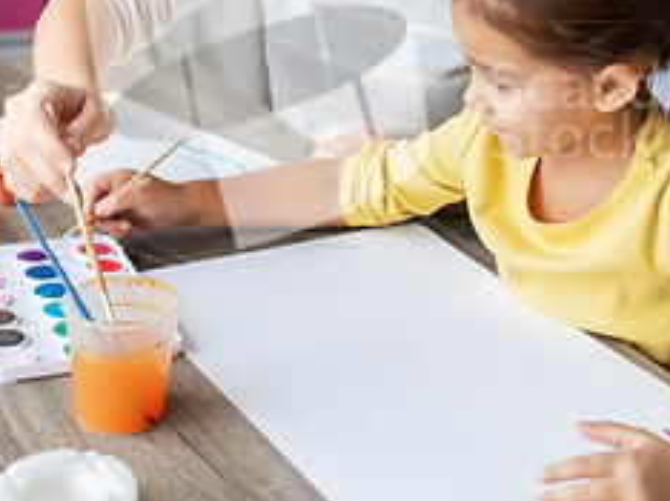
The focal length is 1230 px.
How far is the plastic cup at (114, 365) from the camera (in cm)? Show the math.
Edge pixels: (120, 274), (120, 436)
Actual size parallel to the image plane: about 9.5 cm
Size in the image = 436 - 274 = 162 px
Depth = focal length * actual size / size in the image = 1230 * 9.5 / 162 = 72.1 cm
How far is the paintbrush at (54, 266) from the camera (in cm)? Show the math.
Edge pixels: (15, 198), (88, 320)
Actual size parallel to the image plane: about 10.6 cm
Size in the image = sqrt((88 - 15)^2 + (320 - 198)^2) = 142 px
Depth = focal length * actual size / size in the image = 1230 * 10.6 / 142 = 91.8 cm
